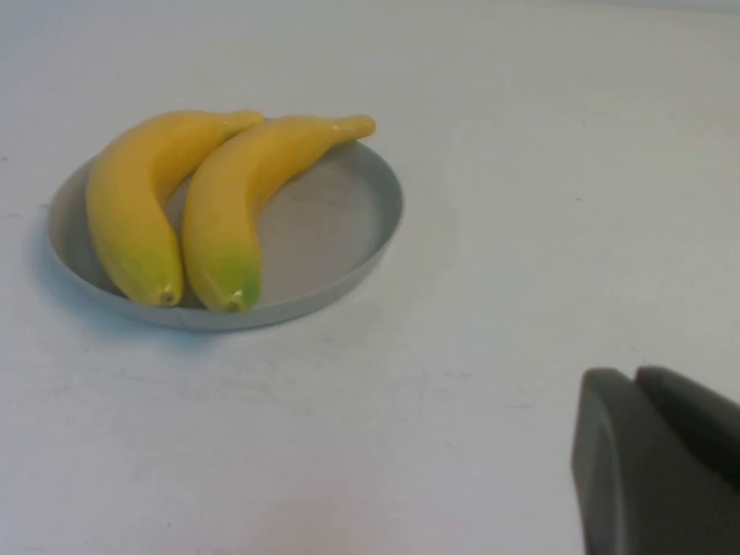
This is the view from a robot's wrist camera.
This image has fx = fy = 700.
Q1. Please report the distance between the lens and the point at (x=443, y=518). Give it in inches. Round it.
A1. That's 12 inches.

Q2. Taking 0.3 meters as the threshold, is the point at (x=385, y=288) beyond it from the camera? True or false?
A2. true

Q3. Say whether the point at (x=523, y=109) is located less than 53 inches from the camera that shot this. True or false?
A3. true

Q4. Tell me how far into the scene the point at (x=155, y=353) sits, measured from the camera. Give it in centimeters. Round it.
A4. Approximately 36 centimeters.

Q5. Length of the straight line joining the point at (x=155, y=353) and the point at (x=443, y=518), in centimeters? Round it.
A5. That's roughly 17 centimeters.

